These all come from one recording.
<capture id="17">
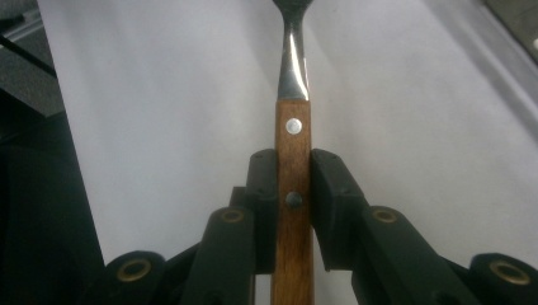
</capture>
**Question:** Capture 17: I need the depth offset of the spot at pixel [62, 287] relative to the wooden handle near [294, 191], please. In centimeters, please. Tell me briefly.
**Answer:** The gap is 8.5 cm.

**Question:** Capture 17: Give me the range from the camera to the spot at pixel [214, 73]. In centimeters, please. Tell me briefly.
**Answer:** Close to 16.1 cm.

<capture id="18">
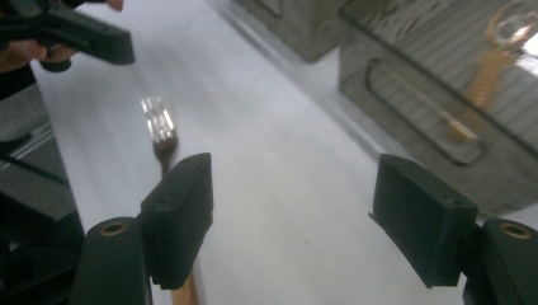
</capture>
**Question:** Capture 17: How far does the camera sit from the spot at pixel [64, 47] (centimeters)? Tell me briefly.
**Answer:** Close to 17.8 cm.

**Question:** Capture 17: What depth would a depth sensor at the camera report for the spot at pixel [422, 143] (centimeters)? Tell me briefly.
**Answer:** That's 13.8 cm.

